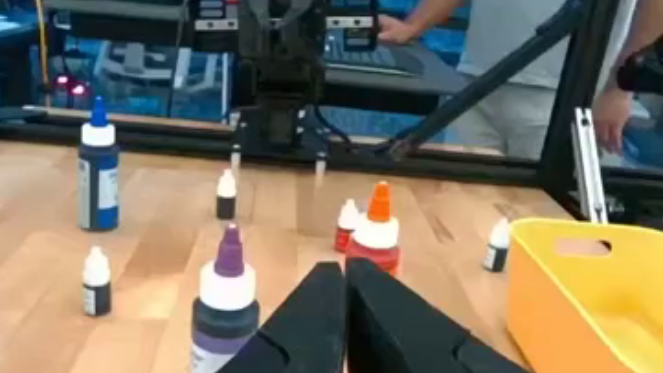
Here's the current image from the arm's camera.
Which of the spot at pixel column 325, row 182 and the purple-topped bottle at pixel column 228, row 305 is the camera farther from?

The spot at pixel column 325, row 182.

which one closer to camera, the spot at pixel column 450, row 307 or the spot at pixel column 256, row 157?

The spot at pixel column 450, row 307.

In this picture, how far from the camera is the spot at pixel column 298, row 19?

21.1 inches.

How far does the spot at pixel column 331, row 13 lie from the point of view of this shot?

23.8 inches.

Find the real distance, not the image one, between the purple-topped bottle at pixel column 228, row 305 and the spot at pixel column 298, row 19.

12.8 inches.

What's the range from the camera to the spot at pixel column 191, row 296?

17.6 inches.

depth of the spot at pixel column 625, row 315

19.2 inches.

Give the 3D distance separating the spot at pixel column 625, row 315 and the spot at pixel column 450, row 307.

5.4 inches.

